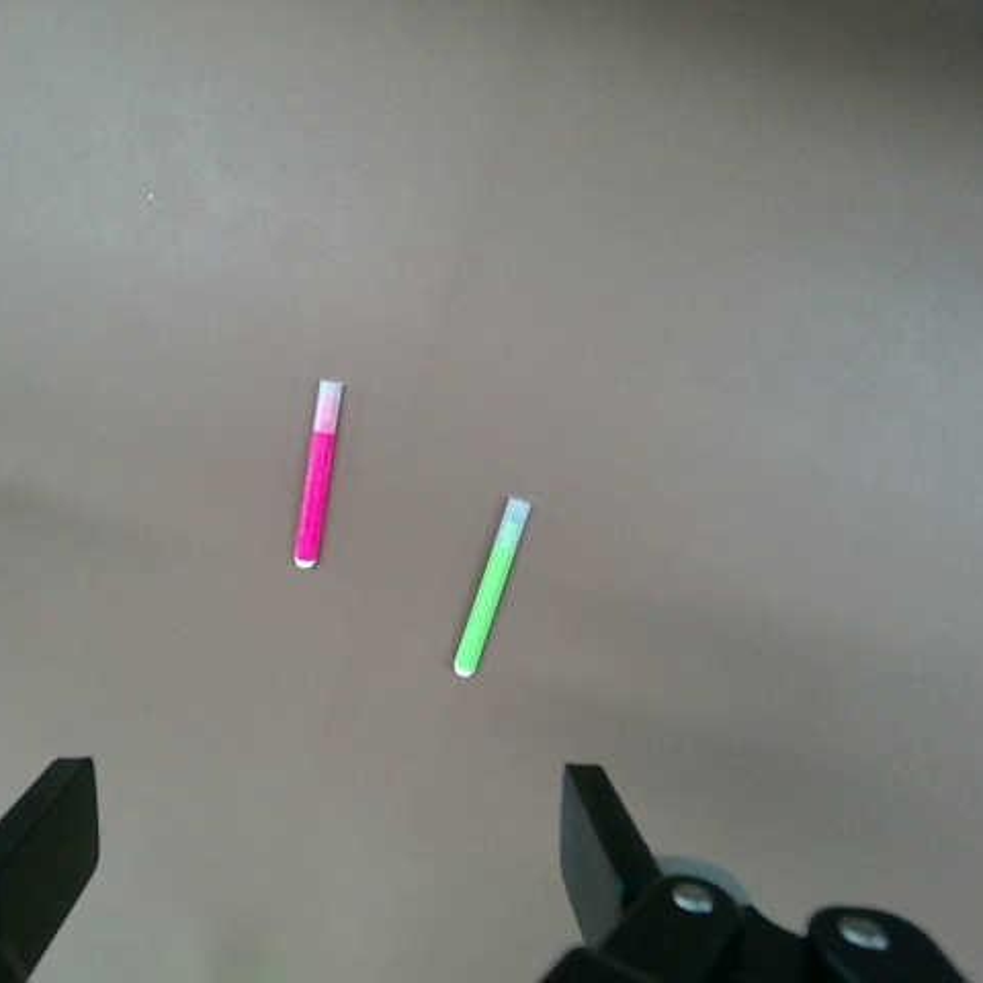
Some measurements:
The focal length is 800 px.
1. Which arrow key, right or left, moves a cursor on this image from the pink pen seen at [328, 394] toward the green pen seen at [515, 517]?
Right
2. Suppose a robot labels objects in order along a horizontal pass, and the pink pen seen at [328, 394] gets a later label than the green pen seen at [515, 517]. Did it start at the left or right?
Right
